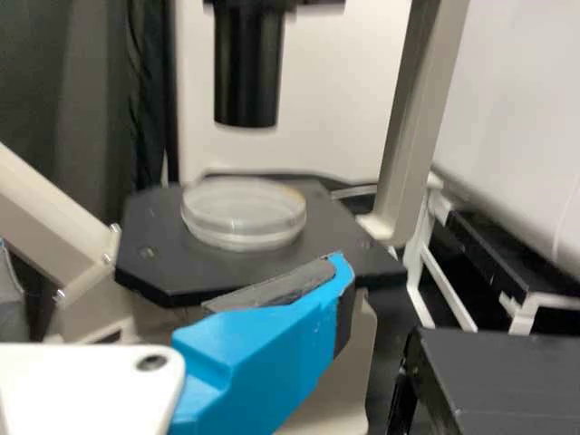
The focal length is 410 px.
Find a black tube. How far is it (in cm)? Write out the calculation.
Position in the image: (249, 73)
Endpoints: (215, 66), (279, 66)
Size in the image = 279 - 215 = 64 px
True size ~ 4.2 cm
Depth = focal length * true size / size in the image = 410 * 4.2 / 64 = 26.9 cm
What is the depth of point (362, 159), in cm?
117.1
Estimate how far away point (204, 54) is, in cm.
108.0
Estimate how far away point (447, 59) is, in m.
0.29
